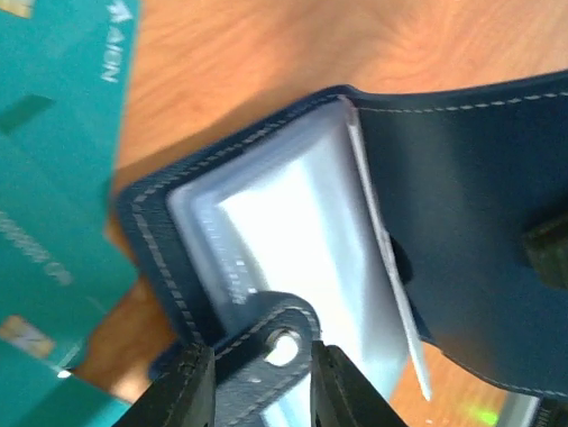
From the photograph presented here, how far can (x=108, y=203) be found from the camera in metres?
0.095

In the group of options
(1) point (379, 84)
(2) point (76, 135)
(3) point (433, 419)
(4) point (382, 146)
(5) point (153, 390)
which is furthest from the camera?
(3) point (433, 419)

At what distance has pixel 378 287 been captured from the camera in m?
0.141

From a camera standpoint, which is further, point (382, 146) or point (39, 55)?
point (382, 146)

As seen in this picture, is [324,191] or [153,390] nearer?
[153,390]

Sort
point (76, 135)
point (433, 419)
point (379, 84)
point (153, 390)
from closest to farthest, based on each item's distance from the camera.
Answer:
point (153, 390)
point (76, 135)
point (379, 84)
point (433, 419)

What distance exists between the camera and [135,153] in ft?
0.328

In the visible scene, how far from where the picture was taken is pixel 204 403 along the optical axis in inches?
3.38

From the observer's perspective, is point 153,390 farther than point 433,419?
No

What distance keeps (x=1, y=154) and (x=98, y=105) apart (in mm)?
22

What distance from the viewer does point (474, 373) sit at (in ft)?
0.487

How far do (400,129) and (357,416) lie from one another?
69mm

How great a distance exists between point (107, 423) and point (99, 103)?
7.1 cm

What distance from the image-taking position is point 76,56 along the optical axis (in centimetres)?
8.9

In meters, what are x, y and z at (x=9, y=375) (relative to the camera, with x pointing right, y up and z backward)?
(-0.054, -0.032, -0.082)

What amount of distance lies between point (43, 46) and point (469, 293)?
12.1 centimetres

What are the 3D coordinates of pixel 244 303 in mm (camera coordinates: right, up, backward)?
(-10, -22, -106)

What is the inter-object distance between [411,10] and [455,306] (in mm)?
118

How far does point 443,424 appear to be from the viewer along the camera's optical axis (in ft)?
0.697

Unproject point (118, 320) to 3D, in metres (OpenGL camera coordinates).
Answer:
(-0.038, -0.025, -0.098)

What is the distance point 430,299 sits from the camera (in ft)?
0.458

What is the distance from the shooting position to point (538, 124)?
8.5cm

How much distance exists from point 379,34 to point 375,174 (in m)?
0.068
